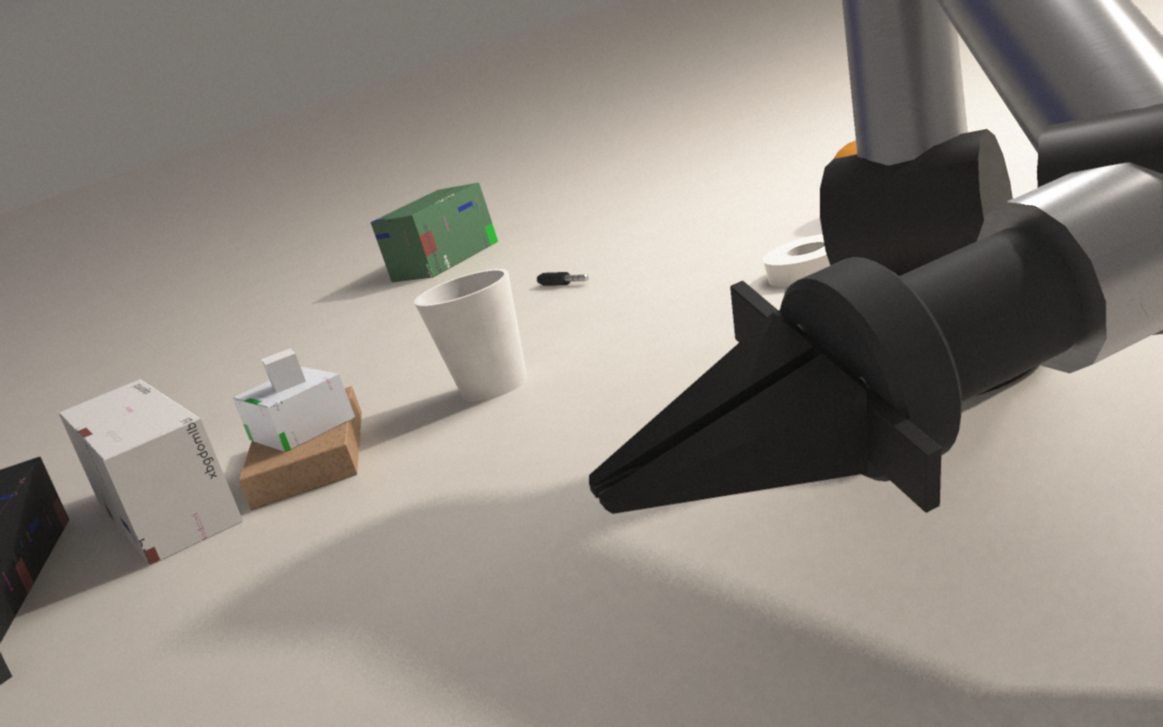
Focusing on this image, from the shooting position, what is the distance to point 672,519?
2.261 ft

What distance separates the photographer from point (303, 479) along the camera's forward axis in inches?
35.51

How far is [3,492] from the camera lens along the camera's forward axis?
924 mm

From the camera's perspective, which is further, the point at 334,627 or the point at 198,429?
the point at 198,429

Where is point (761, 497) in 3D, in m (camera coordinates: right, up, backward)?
(0.095, -0.070, -0.682)

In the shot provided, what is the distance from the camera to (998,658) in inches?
19.33

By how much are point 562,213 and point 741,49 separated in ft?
4.186

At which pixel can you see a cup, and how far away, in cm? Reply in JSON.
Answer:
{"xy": [476, 333], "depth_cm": 95.7}

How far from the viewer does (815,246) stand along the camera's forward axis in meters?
1.053

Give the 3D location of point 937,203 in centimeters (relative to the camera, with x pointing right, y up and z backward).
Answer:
(19.1, 8.6, -69.6)

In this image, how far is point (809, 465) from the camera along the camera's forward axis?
0.404 metres

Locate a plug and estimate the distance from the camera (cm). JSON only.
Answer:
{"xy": [560, 278], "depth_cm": 124.0}

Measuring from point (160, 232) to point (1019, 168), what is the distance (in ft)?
6.725

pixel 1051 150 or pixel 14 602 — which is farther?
pixel 14 602

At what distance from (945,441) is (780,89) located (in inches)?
66.80

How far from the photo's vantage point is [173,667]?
0.701 m

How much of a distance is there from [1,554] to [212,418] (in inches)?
12.96

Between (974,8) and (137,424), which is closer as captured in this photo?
(974,8)

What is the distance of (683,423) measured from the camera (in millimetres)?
405
